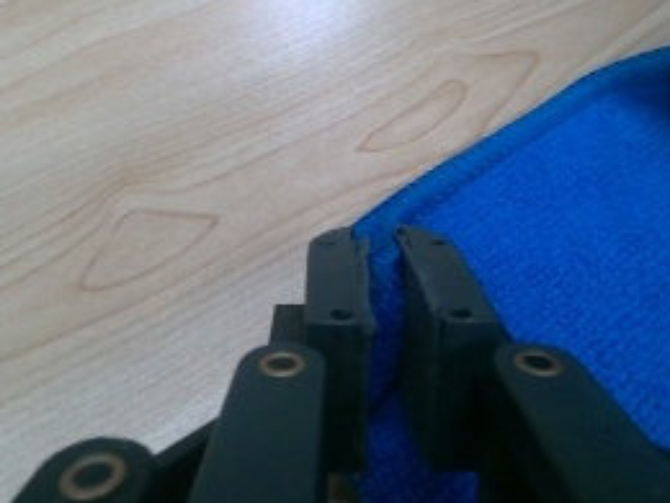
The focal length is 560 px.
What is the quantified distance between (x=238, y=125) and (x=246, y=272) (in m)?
0.040

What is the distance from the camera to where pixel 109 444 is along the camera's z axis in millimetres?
60

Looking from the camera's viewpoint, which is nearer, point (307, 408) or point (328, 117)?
point (307, 408)

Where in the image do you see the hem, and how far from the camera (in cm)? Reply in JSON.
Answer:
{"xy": [387, 243], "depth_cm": 10.3}

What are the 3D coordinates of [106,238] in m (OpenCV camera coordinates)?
(-0.049, -0.003, 0.117)

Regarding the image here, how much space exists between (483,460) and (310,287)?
0.108 ft

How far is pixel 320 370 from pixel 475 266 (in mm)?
46

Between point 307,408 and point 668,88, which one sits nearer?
point 307,408

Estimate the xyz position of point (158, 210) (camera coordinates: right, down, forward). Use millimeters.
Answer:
(-39, -9, 121)

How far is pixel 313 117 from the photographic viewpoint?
5.40 inches

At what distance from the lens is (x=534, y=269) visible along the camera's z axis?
4.04 inches

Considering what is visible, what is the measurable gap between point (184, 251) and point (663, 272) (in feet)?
0.306

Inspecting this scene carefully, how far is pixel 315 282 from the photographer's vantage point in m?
0.084

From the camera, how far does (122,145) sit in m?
0.128

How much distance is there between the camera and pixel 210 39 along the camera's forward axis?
146 millimetres

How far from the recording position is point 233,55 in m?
0.144

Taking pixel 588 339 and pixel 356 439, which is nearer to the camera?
pixel 356 439

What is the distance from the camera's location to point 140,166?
4.96 inches
